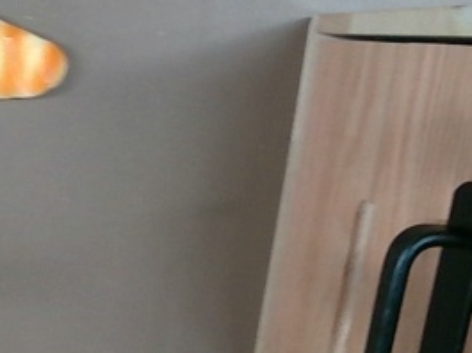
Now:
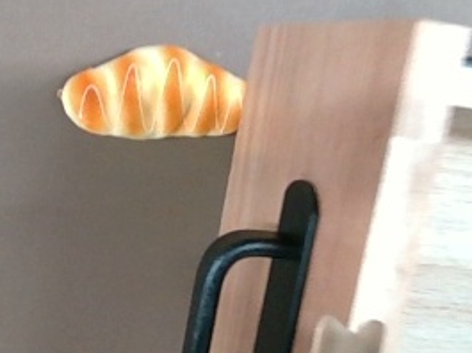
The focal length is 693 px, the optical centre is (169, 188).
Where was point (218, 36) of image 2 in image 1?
[28, 0]
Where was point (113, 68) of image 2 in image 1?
out of view
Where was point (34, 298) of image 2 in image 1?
out of view
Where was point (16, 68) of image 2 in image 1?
out of view
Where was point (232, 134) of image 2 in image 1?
[47, 97]
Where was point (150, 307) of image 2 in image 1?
out of view
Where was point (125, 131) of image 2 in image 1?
out of view
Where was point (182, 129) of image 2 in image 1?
out of view
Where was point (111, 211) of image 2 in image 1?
out of view
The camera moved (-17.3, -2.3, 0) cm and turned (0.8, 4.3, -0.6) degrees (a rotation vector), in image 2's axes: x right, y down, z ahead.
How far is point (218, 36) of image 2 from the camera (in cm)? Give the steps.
Same point in image 1: (28, 0)
Lens distortion: small
Corrected for the turn = (28, 0) rotated by (-0.8, -4.3, 0.6) degrees = (-24, 5)
Parallax in x = -24 - 218 = -242 px
Pixels from centre = -24 - 169 = -193 px
Depth = (focal length · move right - pixels from centre · move ahead) / parallax = (693 · (-17.3) - (-193) · 0) / (-242) = (-11988.9 - 0) / (-242) = -11988.9 / (-242) = 49.5 cm
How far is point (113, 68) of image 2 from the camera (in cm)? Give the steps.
Same point in image 1: out of view, so can't triangulate
Depth by eye ≈ 45.6 cm
